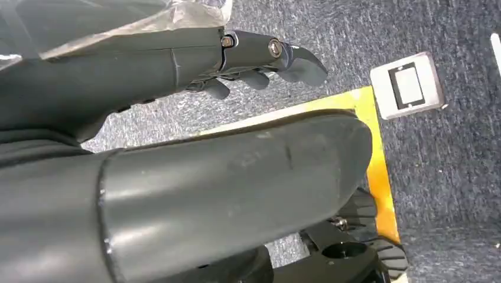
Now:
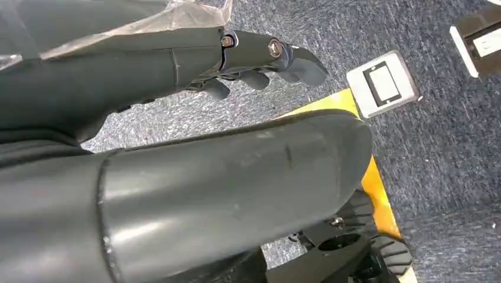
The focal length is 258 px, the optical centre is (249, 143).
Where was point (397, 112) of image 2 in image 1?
[418, 118]
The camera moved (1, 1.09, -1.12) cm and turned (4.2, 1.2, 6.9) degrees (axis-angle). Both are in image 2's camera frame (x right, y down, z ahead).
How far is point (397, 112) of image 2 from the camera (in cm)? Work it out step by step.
In image 1: (418, 118)
Lens distortion: small
Without the rotation = (418, 118) rotated by (-4.2, -1.2, -6.9) degrees = (406, 118)
Parallax in x = 406 − 397 = 9 px, too small to triangulate
Depth ≈ 48.6 cm
